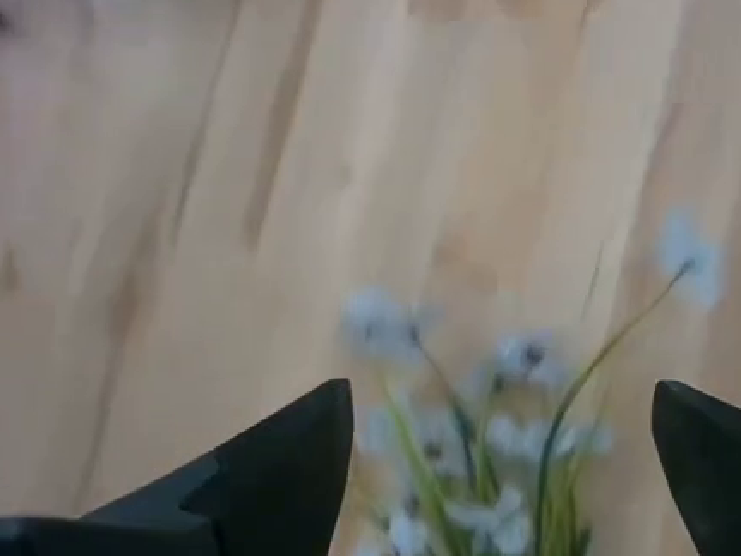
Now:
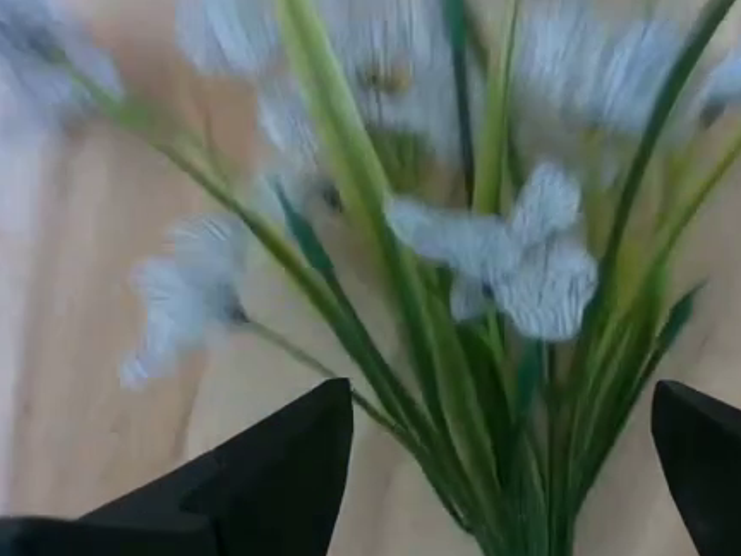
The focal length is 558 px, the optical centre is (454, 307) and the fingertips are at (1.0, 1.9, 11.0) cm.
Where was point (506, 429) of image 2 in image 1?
out of view
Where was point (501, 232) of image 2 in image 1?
[492, 514]
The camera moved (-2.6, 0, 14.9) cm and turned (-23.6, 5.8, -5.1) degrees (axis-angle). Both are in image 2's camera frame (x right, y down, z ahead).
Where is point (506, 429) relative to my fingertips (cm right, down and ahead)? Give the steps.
In image 1: out of view, so can't triangulate
Estimated depth ~ 14.6 cm
Right of the camera = (x - centre x) * depth / focal length = (506 - 454) * 14.6 / 558 = 1.4 cm
Down from the camera = (y - centre y) * depth / focal length = (429 - 307) * 14.6 / 558 = 3.2 cm
From the fingertips = (right, down, depth) - fingertips = (1.4, 3.2, 14.6) - (1.0, 1.9, 11.0) = (0.4, 1.3, 3.6) cm
If I closed now, would that point be between the fingertips? no
